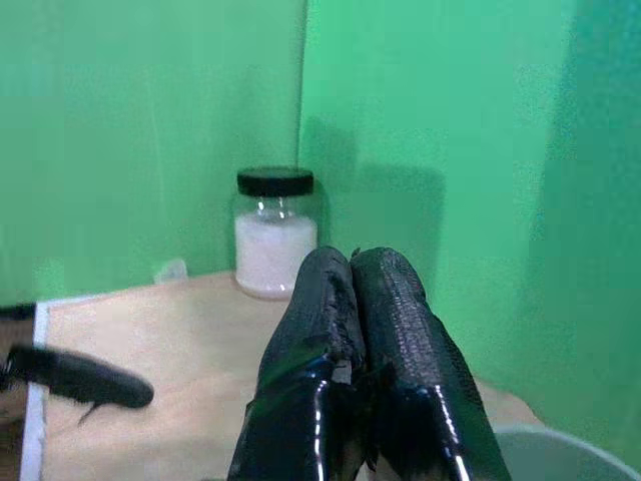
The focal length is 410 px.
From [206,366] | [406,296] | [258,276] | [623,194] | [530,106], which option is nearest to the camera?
[406,296]

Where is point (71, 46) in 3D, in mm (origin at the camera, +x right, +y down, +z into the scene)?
(-286, -216, 463)

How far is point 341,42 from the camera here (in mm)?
472

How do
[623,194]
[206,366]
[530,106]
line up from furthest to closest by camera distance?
[206,366]
[530,106]
[623,194]

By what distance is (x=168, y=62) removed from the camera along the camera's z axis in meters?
0.51

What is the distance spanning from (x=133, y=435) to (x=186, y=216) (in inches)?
12.35

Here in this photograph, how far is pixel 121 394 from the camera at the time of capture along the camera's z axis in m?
0.30

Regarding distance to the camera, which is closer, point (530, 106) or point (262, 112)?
point (530, 106)

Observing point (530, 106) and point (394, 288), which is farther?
point (530, 106)

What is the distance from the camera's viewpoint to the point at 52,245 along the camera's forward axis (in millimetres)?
500

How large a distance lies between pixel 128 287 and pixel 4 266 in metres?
0.14

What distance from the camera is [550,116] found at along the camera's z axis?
27.8 centimetres

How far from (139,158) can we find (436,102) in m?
0.37

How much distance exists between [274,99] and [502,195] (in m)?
0.36

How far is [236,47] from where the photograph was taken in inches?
21.12

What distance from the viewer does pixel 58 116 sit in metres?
0.47

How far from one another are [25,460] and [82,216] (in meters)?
0.31

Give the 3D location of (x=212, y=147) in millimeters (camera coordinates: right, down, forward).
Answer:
(-146, -119, 550)

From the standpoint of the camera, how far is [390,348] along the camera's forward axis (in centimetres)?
6.4

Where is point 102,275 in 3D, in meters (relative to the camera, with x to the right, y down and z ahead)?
(-0.284, 0.052, 0.526)

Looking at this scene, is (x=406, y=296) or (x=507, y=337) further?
(x=507, y=337)

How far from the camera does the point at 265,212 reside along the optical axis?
1.620 ft

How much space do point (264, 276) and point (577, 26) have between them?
1.272 feet
